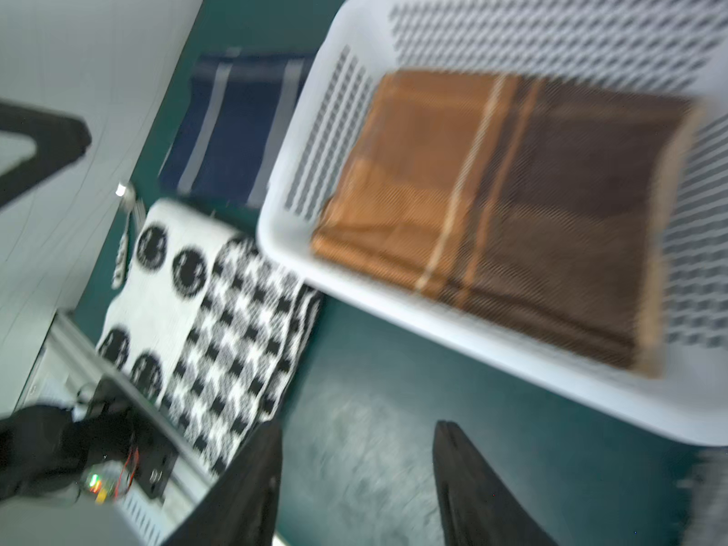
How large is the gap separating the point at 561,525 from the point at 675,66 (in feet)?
1.154

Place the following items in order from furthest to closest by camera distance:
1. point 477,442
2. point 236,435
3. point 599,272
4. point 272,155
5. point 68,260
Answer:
1. point 68,260
2. point 272,155
3. point 236,435
4. point 477,442
5. point 599,272

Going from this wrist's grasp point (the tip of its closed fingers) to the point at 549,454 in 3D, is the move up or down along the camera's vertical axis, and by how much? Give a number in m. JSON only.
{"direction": "down", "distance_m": 0.091}

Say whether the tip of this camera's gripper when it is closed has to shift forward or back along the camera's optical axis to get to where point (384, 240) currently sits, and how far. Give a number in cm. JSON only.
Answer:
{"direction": "forward", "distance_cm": 17.2}

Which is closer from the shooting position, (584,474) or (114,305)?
(584,474)

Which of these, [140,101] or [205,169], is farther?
[140,101]

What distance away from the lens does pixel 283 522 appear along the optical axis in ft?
1.074

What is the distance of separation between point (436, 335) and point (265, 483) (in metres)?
0.153

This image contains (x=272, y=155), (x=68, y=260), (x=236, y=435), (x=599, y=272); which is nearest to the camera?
(x=599, y=272)

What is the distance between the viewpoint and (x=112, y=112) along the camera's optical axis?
19.93 inches

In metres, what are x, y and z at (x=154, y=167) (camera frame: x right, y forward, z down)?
(-0.381, 0.528, -0.179)

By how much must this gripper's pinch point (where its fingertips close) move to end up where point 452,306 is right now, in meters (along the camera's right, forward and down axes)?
(0.070, 0.150, -0.026)

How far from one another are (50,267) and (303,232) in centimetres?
54.5

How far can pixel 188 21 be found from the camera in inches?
22.01

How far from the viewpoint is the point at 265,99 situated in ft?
1.411

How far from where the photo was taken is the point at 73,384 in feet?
1.620

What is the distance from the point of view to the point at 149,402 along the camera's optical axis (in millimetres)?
402

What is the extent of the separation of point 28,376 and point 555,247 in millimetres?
858

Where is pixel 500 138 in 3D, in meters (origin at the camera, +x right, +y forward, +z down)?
(0.126, 0.293, -0.117)

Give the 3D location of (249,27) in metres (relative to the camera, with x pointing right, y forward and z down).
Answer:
(-0.198, 0.507, -0.392)

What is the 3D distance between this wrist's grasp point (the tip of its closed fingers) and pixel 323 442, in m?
0.269

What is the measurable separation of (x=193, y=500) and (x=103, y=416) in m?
0.162

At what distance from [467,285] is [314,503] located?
0.870ft

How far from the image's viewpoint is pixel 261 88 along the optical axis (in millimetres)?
438

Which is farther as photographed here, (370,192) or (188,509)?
(188,509)

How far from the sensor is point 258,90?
0.440 meters

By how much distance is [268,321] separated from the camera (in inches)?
13.13
